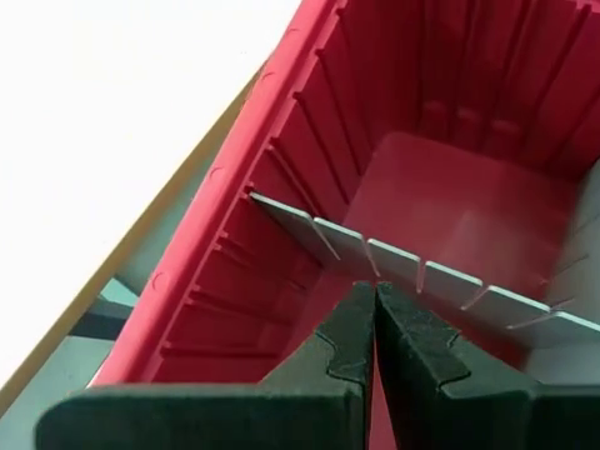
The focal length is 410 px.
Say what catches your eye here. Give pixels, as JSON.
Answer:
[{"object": "divider", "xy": [458, 290]}]

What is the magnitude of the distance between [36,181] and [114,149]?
9.7cm

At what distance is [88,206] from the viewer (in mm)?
458

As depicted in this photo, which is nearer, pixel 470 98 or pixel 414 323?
pixel 414 323

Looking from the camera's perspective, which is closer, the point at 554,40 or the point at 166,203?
the point at 554,40

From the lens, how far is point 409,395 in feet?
0.232

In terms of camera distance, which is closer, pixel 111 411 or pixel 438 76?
pixel 111 411

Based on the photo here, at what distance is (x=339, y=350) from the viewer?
0.067 m

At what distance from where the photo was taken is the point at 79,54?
1.799ft

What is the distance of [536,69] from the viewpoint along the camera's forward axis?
0.242 meters

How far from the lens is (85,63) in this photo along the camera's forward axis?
1.772ft

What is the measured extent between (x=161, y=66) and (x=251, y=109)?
0.361 m

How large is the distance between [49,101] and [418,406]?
59.8 centimetres

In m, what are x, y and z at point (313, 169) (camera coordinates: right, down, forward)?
(0.009, -0.035, 0.256)

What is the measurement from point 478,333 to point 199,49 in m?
0.445

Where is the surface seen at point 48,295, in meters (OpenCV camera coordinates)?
(-0.253, 0.072, 0.430)

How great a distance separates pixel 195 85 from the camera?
1.586ft

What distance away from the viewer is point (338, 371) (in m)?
0.060
